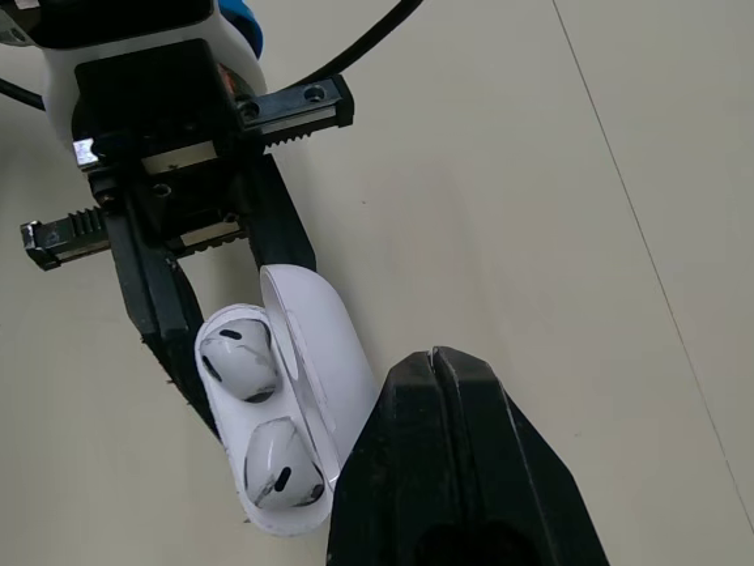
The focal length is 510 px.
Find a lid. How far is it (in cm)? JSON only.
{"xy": [336, 391], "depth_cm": 9.7}
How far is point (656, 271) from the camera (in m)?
0.284
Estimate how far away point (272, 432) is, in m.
0.102
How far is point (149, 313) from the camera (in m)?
0.128
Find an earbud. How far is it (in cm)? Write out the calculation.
Pixel: (238, 358)
Opposite edges: (206, 368), (271, 356)
Apparent span = sqrt((271 - 206)^2 + (368 - 356)^2) = 66 px
Physical span ≈ 1.5 cm
Depth = focal length * physical span / apparent span = 510 * 1.5 / 66 = 11.6 cm
